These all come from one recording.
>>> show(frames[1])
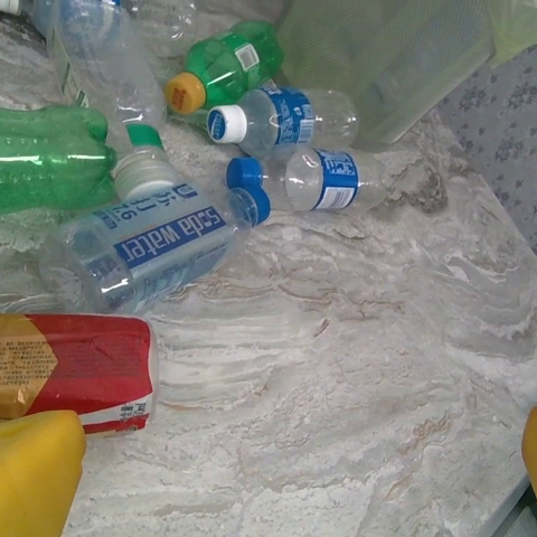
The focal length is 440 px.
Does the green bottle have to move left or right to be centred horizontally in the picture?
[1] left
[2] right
2
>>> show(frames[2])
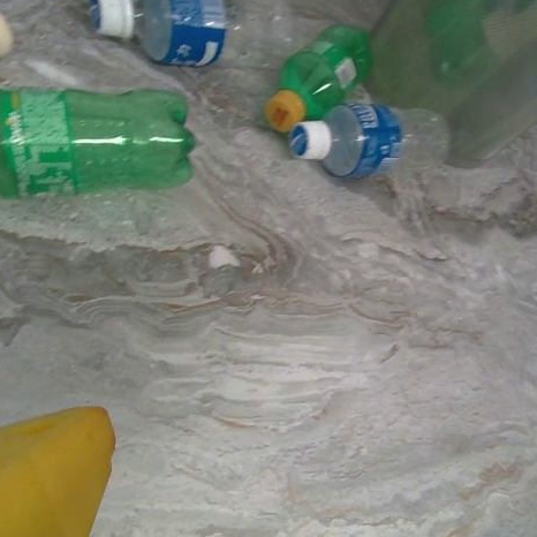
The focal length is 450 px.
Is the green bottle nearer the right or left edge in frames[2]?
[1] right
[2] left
2
